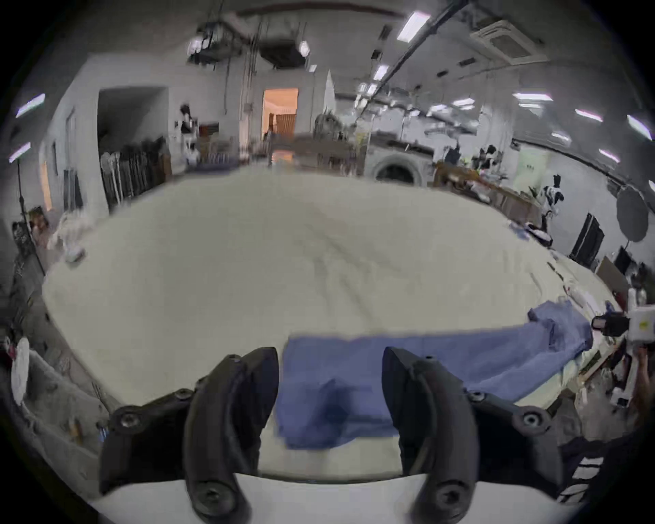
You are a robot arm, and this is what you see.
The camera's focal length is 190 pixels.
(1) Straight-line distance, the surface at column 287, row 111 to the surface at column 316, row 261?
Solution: Approximately 6786mm.
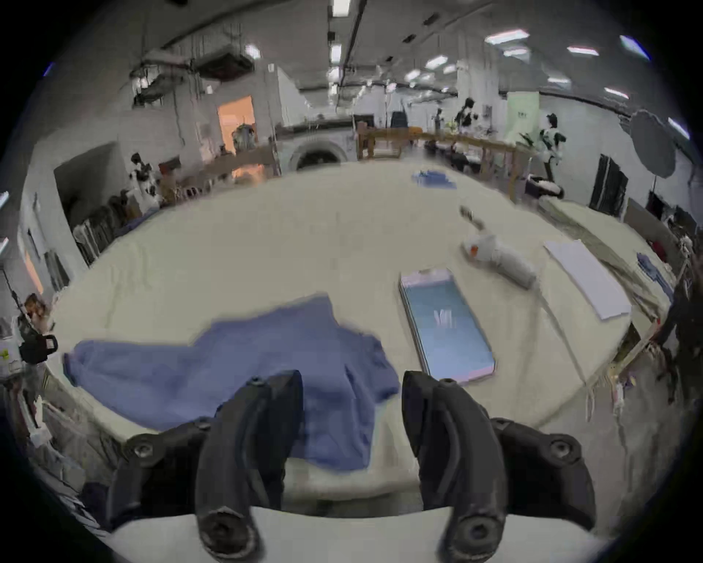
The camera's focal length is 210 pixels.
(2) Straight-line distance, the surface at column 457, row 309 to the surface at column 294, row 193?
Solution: Approximately 646mm.
